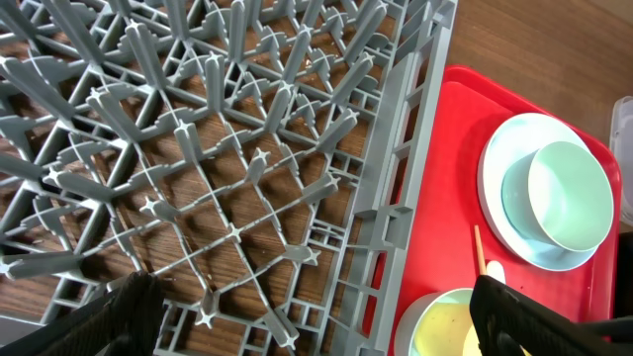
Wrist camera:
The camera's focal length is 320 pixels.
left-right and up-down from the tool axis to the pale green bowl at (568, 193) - 31 cm to the right, 11 cm down
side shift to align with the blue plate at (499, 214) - 21 cm to the right
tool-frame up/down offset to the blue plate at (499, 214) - 12 cm down
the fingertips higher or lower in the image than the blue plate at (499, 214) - lower
